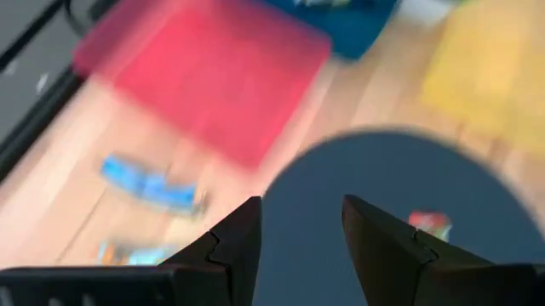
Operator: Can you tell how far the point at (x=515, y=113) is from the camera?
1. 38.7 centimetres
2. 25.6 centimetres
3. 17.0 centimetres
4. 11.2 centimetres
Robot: 1
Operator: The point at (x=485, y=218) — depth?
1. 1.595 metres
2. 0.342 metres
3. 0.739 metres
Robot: 2
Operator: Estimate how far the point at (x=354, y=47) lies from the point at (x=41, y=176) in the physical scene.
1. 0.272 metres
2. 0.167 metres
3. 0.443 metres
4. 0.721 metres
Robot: 3
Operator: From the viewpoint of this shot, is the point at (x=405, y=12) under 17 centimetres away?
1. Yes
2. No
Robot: 2
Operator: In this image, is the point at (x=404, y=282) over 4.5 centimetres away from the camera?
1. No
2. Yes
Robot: 2
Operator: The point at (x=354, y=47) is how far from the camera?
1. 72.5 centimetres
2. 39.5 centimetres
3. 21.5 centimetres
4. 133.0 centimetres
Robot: 2
